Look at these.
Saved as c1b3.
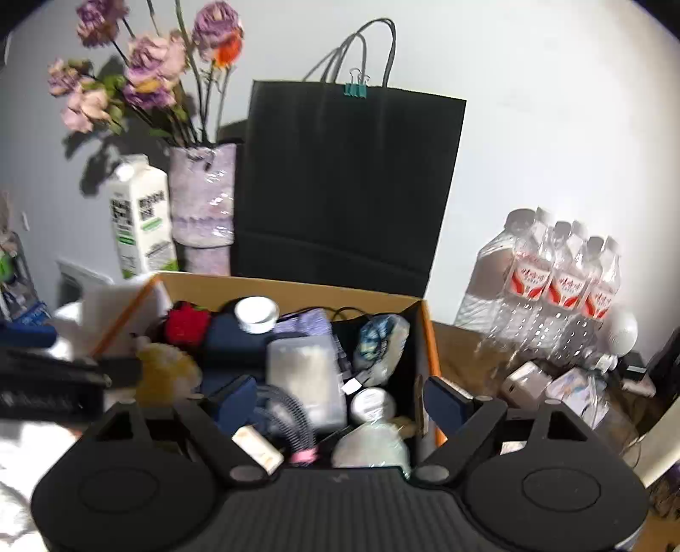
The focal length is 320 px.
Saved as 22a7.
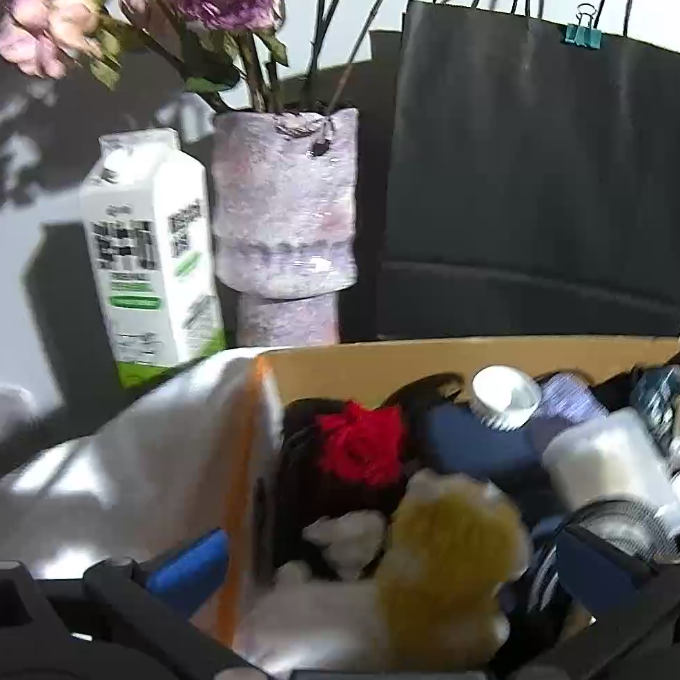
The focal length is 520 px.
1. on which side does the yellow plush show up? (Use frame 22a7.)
right
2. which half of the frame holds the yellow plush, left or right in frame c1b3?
left
